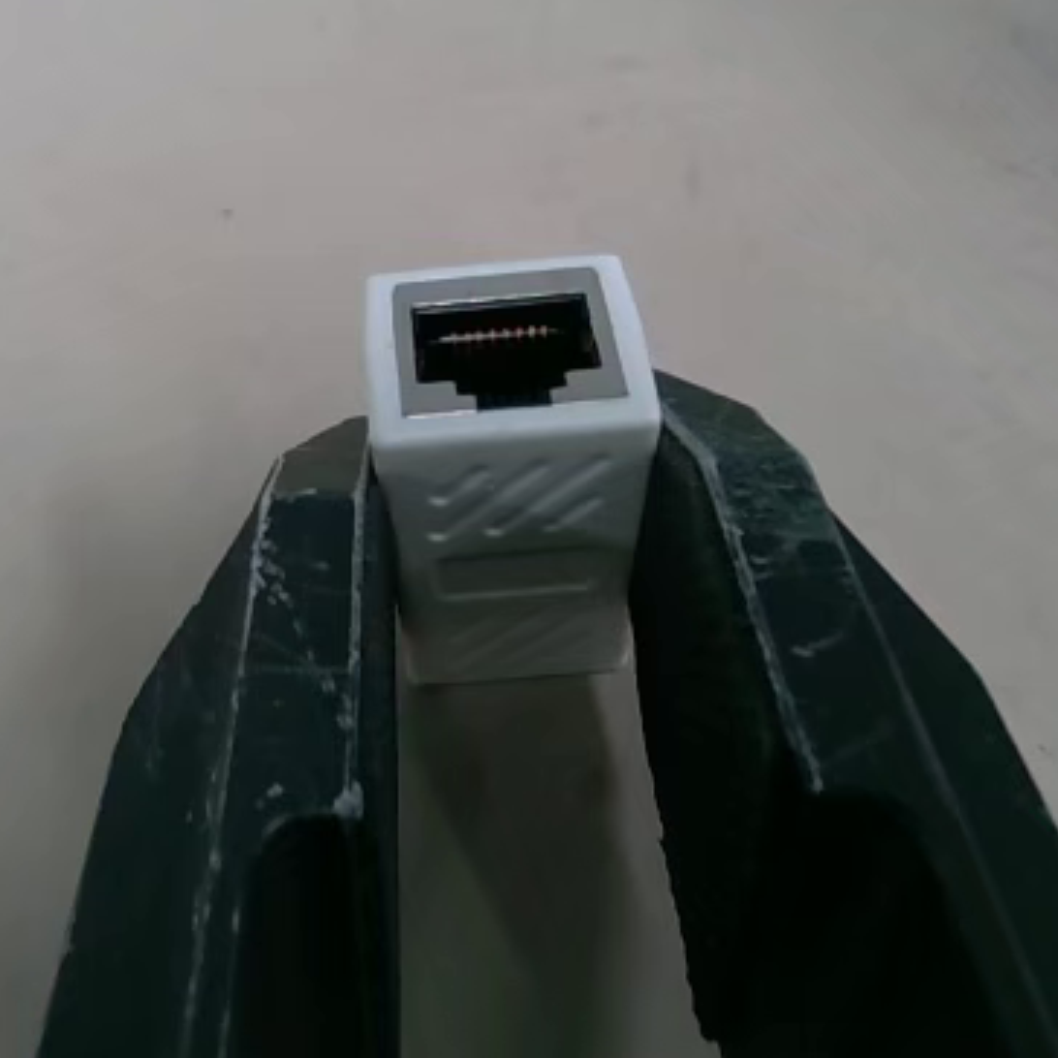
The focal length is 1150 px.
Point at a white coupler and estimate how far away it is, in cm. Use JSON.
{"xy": [501, 460], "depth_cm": 8.1}
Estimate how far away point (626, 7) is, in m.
0.18
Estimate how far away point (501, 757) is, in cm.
9.3
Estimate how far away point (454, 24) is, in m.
0.18
